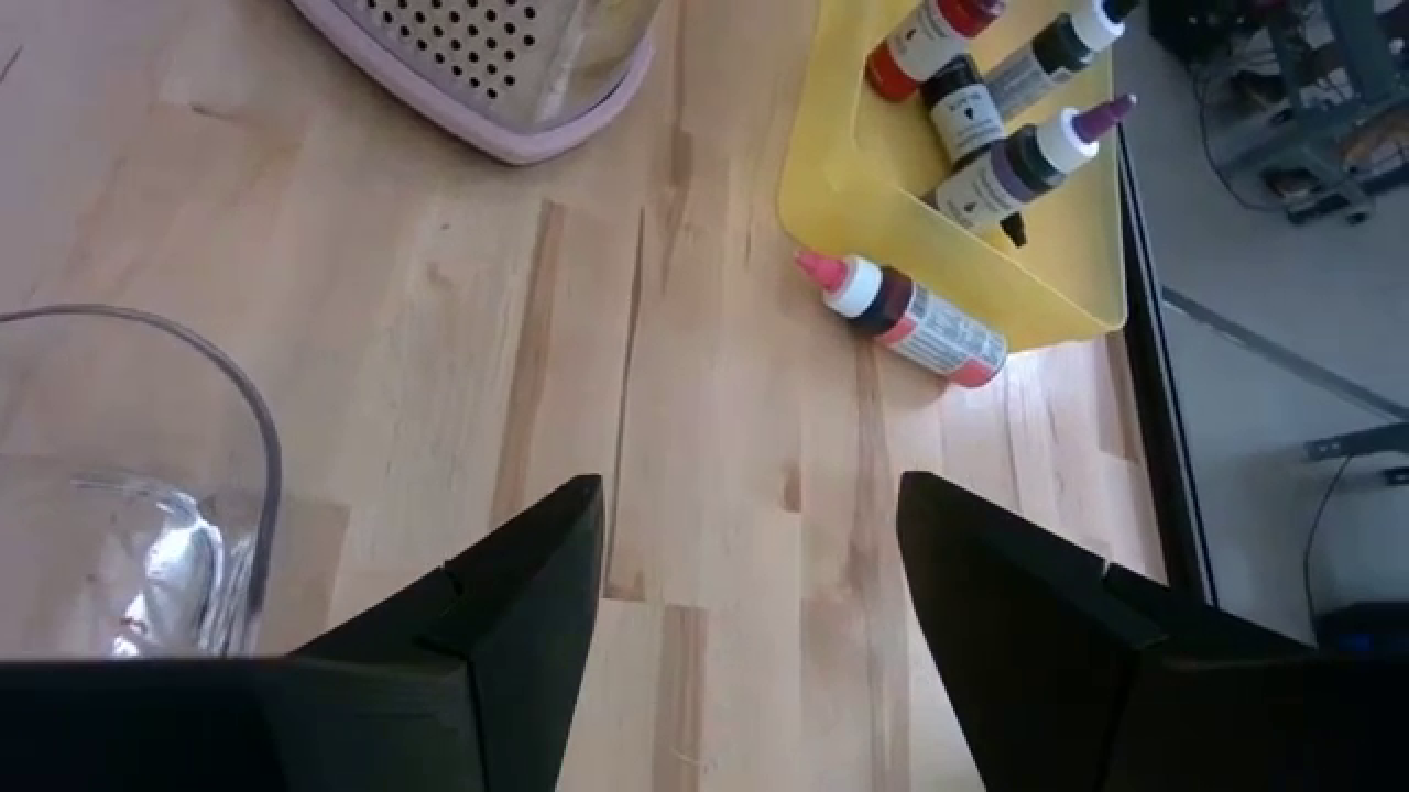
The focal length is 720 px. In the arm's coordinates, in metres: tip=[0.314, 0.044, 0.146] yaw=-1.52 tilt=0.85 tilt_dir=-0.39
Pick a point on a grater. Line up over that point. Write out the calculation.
Grater: at (520, 69)
Spot straight below the gripper: (524, 604)
Error right in the image ≈ -0.031 m
Error up in the image ≈ 0.171 m
Image right, in the arm's axes = (cos(yaw), sin(yaw)) = (cos(-1.52), sin(-1.52)) = (0.051, -0.999)
Image up, in the arm's axes = (-sin(yaw), cos(yaw)) = (0.999, 0.051)
Move = error right × image right + error up × image up = -0.031 × (0.051, -0.999) + 0.171 × (0.999, 0.051) = (0.169, 0.040) m
New position = tip + move = (0.314, 0.044) + (0.169, 0.040) = (0.483, 0.084) m
Distance to move = √(0.169² + 0.040²) = 0.174 m
Lined up already (within 0.02 m)? 0.174 ≥ 0.02, so no
